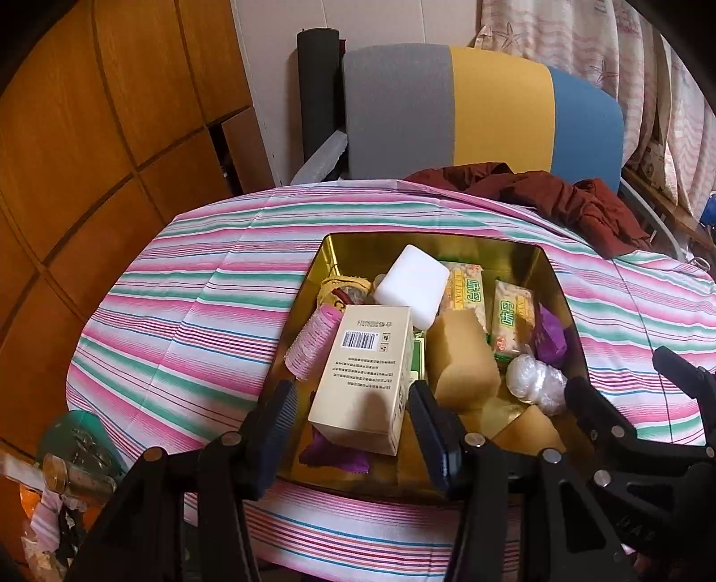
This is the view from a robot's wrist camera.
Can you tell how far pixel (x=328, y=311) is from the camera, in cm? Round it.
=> 23 cm
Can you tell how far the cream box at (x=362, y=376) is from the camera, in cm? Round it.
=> 17 cm
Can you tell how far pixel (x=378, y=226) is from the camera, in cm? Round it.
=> 42 cm
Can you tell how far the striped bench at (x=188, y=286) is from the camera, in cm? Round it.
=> 39 cm
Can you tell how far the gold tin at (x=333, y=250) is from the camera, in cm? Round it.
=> 35 cm
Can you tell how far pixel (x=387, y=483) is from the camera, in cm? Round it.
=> 19 cm
